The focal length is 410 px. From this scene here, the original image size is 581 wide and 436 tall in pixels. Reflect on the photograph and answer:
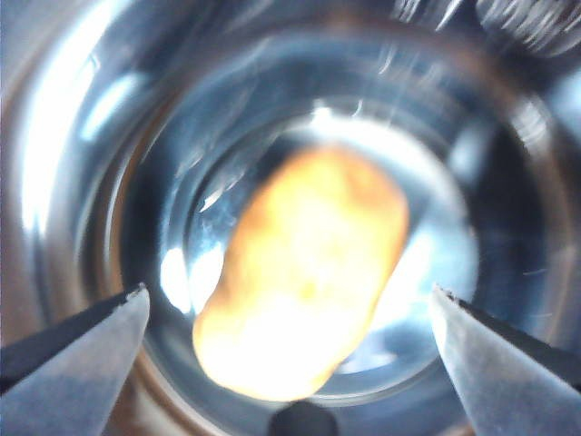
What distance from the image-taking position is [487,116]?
0.535ft

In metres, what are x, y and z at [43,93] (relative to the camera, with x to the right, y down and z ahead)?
(-0.078, -0.038, 0.126)

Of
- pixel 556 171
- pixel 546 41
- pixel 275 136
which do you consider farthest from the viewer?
pixel 275 136

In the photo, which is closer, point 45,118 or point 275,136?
point 45,118

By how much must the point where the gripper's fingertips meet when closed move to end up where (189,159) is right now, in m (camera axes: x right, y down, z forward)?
(-0.047, -0.051, 0.045)

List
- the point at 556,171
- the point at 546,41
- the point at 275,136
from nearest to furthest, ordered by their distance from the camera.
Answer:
the point at 546,41, the point at 556,171, the point at 275,136

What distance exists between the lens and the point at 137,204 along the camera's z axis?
0.172m

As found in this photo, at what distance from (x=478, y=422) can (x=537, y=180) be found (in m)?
0.106

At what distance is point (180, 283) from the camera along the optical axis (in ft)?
0.627

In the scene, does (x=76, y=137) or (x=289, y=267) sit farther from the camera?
(x=76, y=137)

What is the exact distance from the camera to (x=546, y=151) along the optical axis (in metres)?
0.157

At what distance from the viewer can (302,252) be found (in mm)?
118

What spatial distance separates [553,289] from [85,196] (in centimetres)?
18.5

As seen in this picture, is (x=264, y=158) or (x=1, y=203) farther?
(x=264, y=158)

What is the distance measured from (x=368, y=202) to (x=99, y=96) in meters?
0.096

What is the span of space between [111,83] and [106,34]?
0.015 m

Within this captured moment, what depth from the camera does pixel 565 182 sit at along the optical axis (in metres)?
0.158

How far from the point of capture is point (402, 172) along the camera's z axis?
0.188 meters

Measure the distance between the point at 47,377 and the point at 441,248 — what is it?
163mm

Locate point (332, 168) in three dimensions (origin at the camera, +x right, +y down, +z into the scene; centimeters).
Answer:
(1.0, -1.4, 12.2)

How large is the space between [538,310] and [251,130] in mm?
143

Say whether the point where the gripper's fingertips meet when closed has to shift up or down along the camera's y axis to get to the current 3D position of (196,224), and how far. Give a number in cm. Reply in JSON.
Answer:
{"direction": "up", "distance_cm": 2.2}

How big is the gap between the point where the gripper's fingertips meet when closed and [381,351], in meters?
0.081

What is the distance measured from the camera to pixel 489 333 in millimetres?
94

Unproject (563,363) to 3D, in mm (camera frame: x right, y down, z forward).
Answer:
(51, 28, 79)

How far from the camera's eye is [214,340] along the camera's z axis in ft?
0.419

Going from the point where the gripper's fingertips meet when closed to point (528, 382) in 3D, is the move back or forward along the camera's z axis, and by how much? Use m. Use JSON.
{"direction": "back", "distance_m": 0.054}
